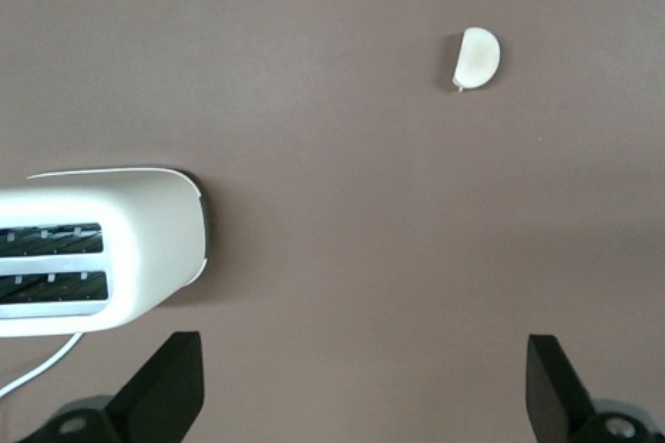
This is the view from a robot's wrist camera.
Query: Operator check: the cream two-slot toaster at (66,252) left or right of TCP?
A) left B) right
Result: A
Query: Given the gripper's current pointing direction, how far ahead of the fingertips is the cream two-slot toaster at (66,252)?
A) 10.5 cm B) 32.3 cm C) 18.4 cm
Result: B
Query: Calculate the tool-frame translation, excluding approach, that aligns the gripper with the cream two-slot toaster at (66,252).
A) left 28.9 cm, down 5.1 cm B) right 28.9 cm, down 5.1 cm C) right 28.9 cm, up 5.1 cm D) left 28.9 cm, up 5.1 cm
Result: A
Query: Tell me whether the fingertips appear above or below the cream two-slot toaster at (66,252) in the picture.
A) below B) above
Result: A
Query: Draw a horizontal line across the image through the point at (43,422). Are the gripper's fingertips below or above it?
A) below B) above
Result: B
